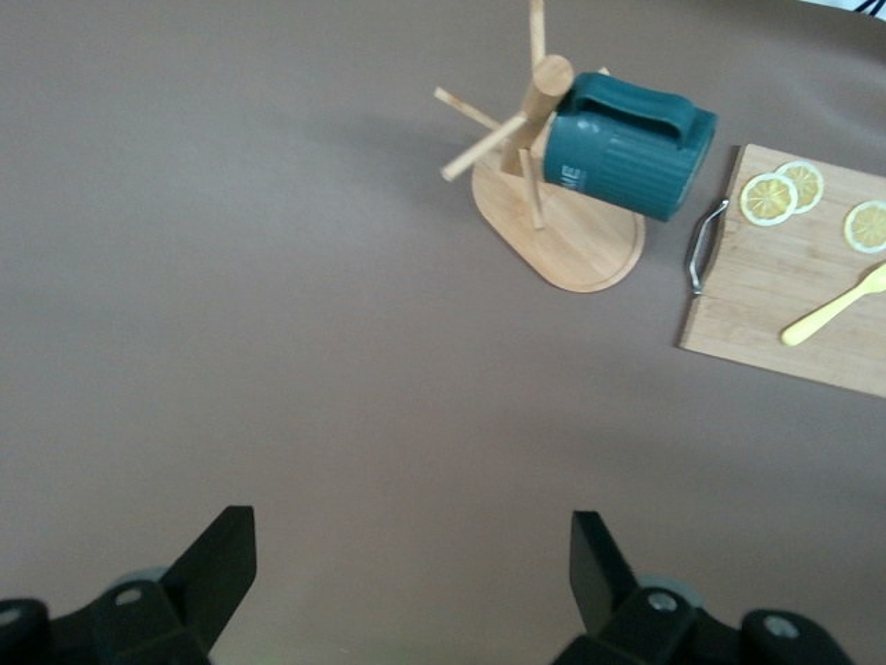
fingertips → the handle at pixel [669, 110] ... 11.8 inches
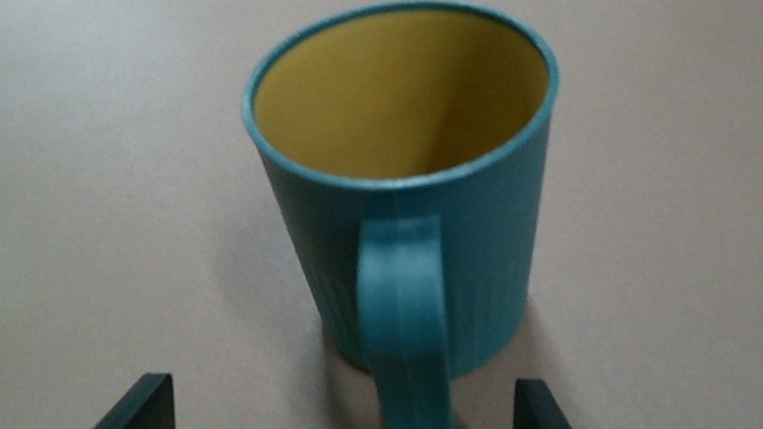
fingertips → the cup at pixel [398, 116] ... 4.0 inches
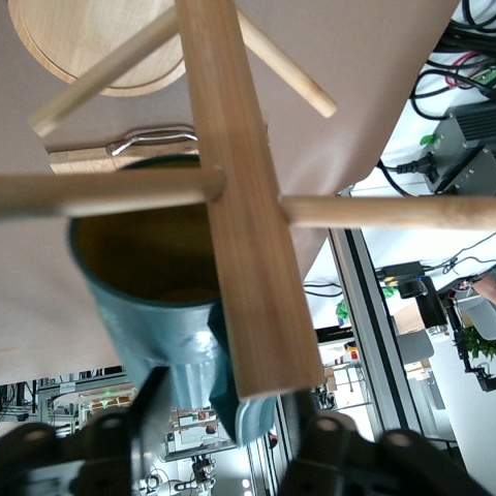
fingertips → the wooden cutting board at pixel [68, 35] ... 11.5 inches
